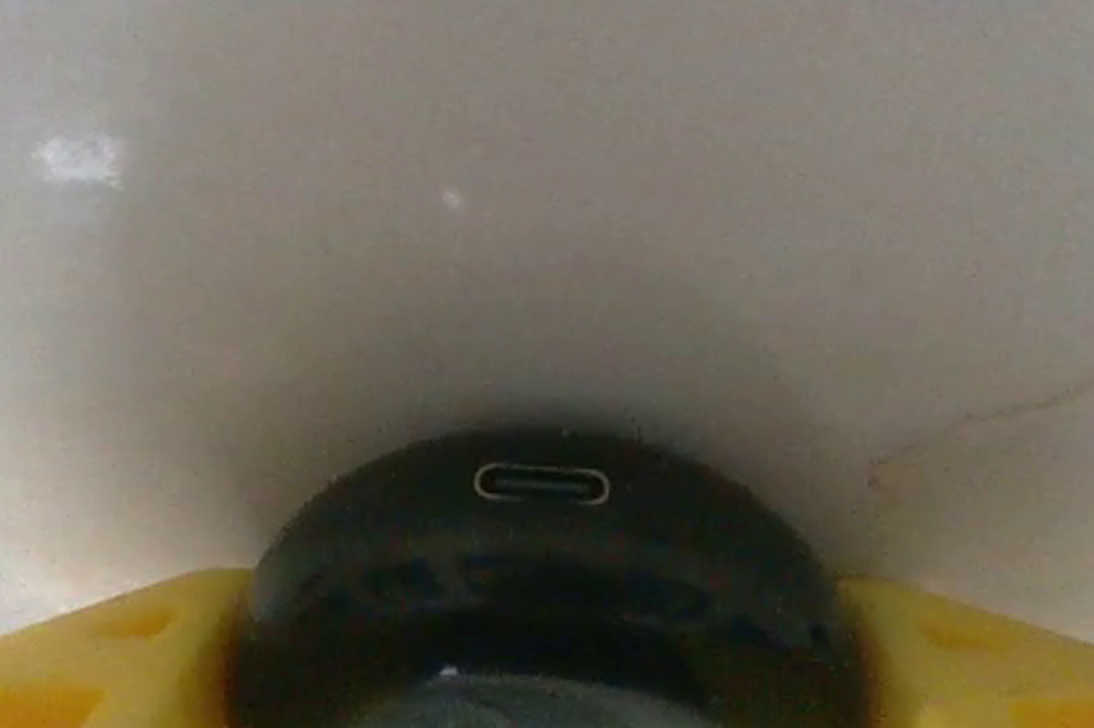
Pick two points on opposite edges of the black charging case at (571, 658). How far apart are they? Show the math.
True size: about 4.5 cm
Opposite edges: (233, 658), (857, 658)
Apparent size = 857 - 233 = 624 px
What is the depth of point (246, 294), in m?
0.076
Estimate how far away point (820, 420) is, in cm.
7.8
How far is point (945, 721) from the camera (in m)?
0.066
